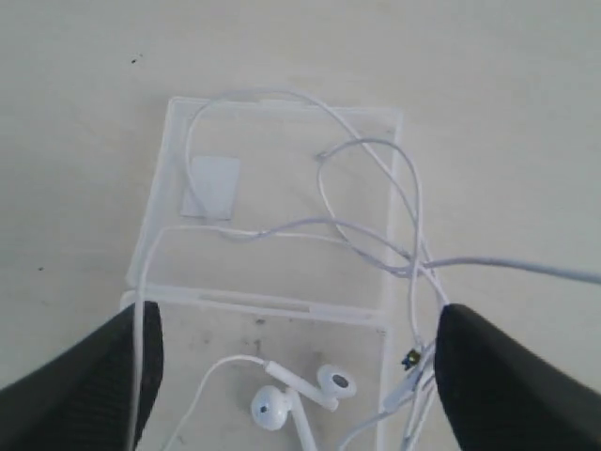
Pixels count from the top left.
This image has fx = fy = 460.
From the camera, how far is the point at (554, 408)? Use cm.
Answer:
7.3
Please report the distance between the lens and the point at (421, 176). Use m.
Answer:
0.211
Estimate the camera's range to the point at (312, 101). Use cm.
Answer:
23.0
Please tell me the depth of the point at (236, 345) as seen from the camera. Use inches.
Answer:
7.7
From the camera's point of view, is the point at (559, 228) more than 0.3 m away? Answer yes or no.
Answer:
no
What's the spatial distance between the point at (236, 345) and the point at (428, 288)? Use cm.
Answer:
8.4
